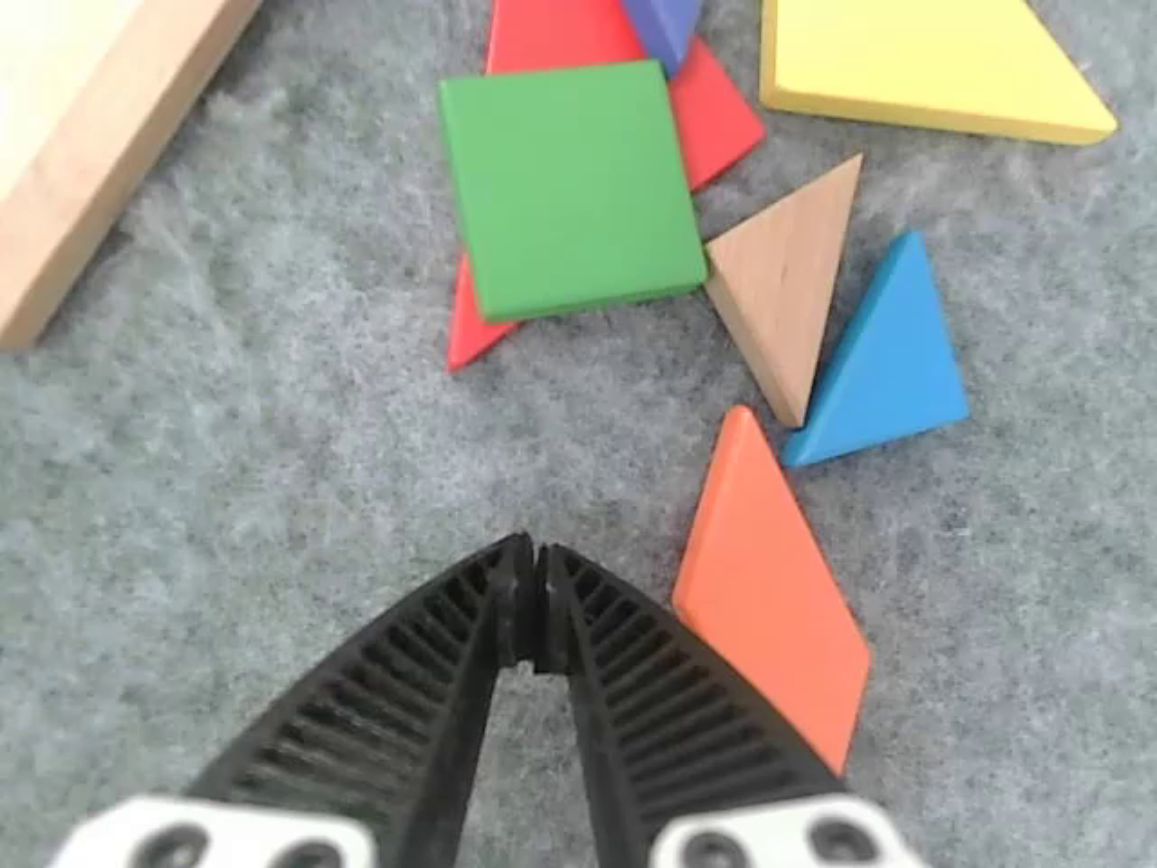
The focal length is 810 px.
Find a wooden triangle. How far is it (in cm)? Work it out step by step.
Position in the image: (794, 270)
Opposite edges: (710, 265), (832, 292)
Size in the image = √((832 − 710)² + (292 − 265)²) = 125 px
Physical size ≈ 2.2 cm
Depth = focal length × physical size ÷ size in the image = 810 × 2.2 ÷ 125 = 14.3 cm
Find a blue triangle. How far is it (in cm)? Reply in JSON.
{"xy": [886, 353], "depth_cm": 14.0}
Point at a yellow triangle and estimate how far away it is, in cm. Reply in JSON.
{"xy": [913, 64], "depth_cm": 14.5}
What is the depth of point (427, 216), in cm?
13.4
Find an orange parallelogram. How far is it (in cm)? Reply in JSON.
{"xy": [769, 588], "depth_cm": 13.3}
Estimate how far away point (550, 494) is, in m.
0.136
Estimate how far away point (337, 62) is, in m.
0.133
